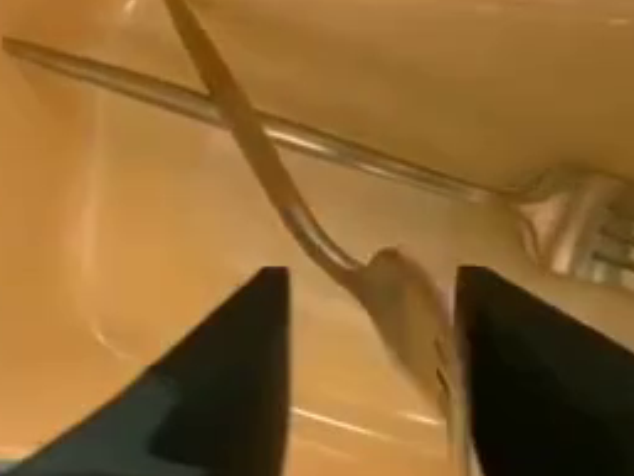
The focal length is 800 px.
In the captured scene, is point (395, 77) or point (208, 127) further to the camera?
point (208, 127)

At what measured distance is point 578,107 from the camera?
177mm

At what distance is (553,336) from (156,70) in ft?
0.53

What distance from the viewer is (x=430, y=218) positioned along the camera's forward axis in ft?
0.64

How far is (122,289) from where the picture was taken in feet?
0.77

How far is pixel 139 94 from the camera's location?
21.7 cm

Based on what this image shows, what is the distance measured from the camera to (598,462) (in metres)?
0.07

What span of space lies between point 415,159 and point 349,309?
0.138 feet

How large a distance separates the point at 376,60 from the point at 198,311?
0.09 meters

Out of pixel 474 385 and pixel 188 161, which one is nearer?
pixel 474 385

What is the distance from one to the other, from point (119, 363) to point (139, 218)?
0.04m

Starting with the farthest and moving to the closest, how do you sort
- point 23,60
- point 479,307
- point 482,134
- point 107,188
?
point 107,188, point 23,60, point 482,134, point 479,307

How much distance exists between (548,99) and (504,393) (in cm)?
10.7

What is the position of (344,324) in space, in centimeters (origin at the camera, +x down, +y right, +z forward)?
(2.1, 0.7, 20.7)

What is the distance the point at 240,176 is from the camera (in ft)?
0.70

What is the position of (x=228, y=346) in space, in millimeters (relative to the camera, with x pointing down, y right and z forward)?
(10, -9, 80)

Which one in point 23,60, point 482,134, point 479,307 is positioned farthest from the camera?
point 23,60

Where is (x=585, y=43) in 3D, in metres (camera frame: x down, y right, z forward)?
(-0.043, 0.059, 0.173)

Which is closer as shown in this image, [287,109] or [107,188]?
[287,109]

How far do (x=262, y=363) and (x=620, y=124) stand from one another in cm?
12.5

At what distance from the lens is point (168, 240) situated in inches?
8.87

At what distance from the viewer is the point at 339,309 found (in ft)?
0.68

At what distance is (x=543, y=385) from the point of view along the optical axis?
0.258 feet
